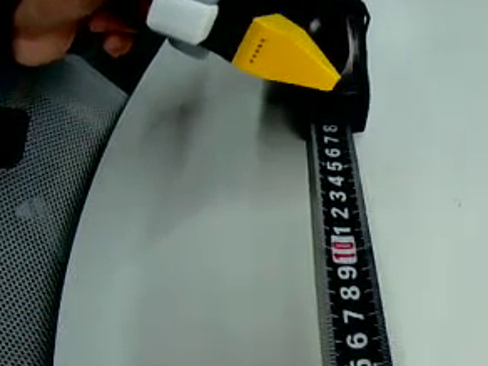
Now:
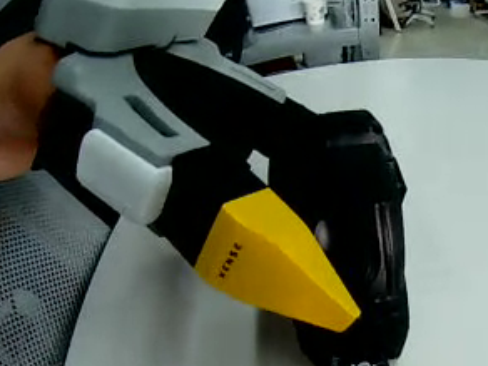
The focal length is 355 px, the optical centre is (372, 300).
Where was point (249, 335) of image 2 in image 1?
[250, 133]
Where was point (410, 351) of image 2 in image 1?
[374, 133]
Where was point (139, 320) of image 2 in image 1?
[158, 143]
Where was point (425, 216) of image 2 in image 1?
[392, 58]
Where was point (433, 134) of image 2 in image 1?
[407, 10]
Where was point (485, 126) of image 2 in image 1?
[454, 6]
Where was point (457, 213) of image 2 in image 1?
[419, 56]
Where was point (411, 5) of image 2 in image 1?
out of view
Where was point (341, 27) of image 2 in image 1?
out of view
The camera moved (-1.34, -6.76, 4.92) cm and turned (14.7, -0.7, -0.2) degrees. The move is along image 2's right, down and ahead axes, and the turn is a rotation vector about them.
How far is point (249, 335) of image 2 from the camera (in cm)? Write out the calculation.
Match in image 1: (250, 133)
Lens distortion: too large to triangulate
Depth by eye ≈ 16.4 cm
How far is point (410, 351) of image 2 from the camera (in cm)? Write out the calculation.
Match in image 1: (374, 133)
Lens distortion: too large to triangulate
Depth by eye ≈ 15.6 cm
